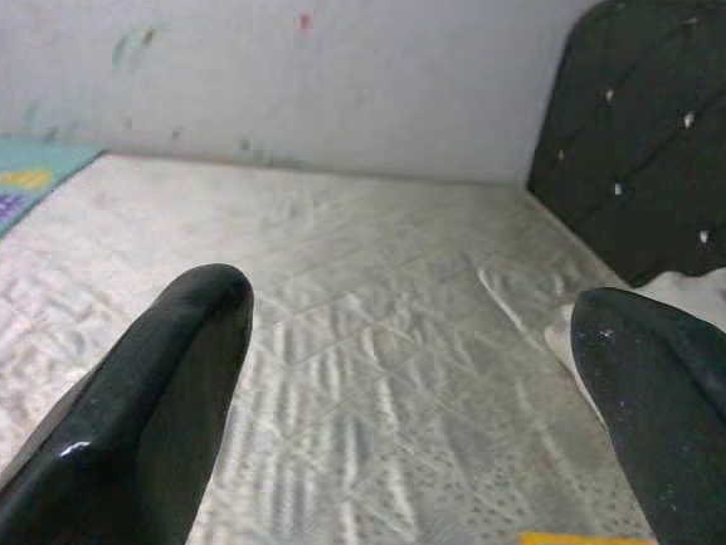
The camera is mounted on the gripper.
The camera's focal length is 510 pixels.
<question>Is pixel [524, 417] nearer to the camera than pixel [9, 193], or the other way round?</question>
<answer>pixel [524, 417]</answer>
<question>Find the distance between pixel [317, 335] and the camera. Measure in cm. Number only.</question>
<answer>77.2</answer>
<question>I'd like to know which is nearer the camera: pixel [0, 196] or pixel [603, 471].</question>
<answer>pixel [603, 471]</answer>
<question>Which is closest to the camera between pixel [629, 348] and pixel [283, 210]?</question>
<answer>pixel [629, 348]</answer>
